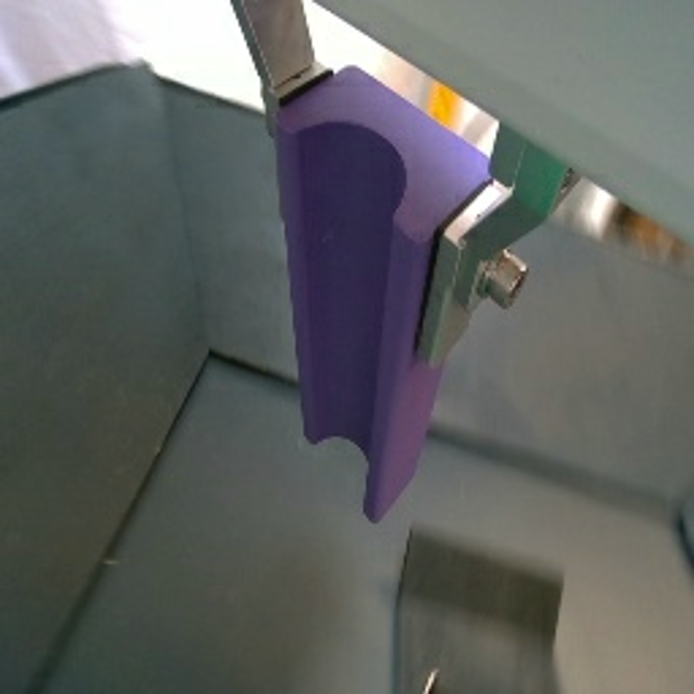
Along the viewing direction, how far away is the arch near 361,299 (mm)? About 175 mm from the camera.
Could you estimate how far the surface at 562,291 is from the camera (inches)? Roughly 17.8 in.
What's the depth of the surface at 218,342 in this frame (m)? Approximately 0.428 m.
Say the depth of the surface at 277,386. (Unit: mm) Maybe 430 mm.
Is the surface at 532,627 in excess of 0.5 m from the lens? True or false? false
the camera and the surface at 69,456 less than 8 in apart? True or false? false
